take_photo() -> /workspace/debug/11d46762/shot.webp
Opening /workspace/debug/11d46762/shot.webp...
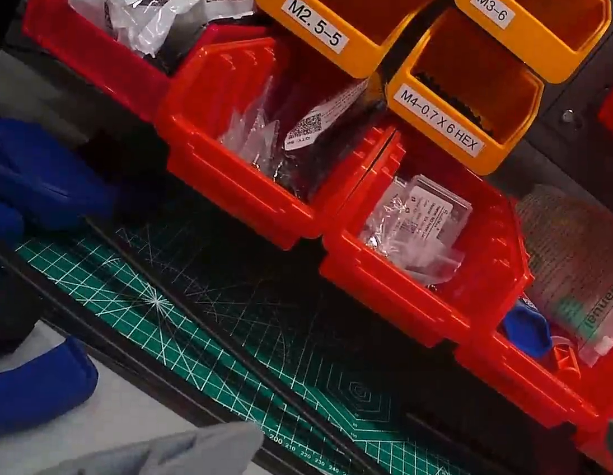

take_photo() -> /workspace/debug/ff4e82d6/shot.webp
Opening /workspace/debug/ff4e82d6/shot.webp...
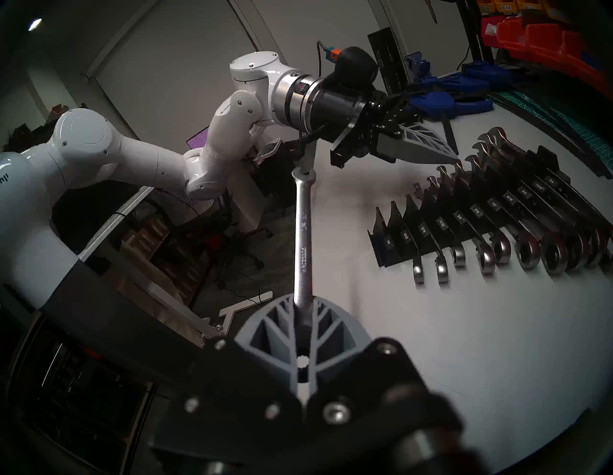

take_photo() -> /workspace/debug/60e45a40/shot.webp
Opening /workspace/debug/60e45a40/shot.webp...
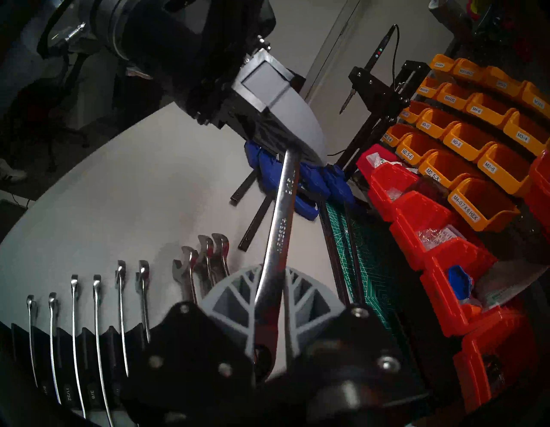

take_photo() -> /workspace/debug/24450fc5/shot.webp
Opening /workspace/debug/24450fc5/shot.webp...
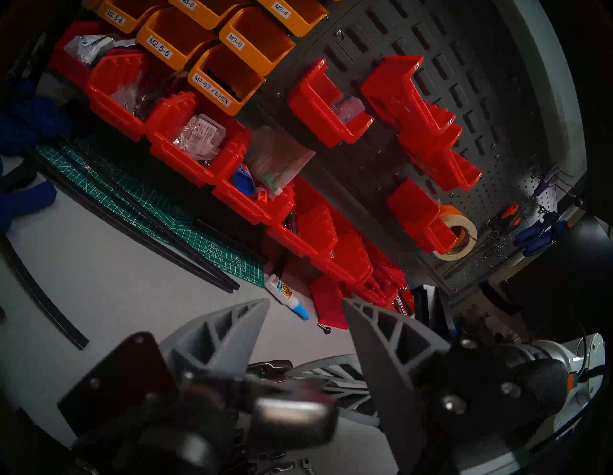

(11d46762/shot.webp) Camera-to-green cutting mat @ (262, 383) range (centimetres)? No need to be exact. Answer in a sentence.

From where the picture was taken, the green cutting mat @ (262, 383) is about 32 cm away.

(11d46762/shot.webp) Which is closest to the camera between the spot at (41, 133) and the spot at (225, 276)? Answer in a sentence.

Between the spot at (225, 276) and the spot at (41, 133), the nearer to the camera turns out to be the spot at (41, 133).

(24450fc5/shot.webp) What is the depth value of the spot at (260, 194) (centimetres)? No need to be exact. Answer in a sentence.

The camera sees the spot at (260, 194) at a depth of 37 cm.

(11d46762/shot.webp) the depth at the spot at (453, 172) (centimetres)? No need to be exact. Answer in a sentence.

From the lens, the spot at (453, 172) is about 41 cm away.

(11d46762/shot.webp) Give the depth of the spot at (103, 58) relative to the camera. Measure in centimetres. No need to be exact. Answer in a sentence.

The depth at the spot at (103, 58) is 32 cm.

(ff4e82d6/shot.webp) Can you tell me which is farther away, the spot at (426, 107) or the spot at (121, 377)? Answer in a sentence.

Looking at the spot at (426, 107) and the spot at (121, 377), the one further back is the spot at (121, 377).

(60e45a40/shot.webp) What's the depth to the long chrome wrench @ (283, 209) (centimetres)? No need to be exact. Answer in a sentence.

Looking through the camera, the long chrome wrench @ (283, 209) is about 13 cm away.

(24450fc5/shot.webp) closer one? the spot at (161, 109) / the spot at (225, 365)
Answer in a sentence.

Checking the spot at (161, 109) against the spot at (225, 365), the one with less depth is the spot at (225, 365).

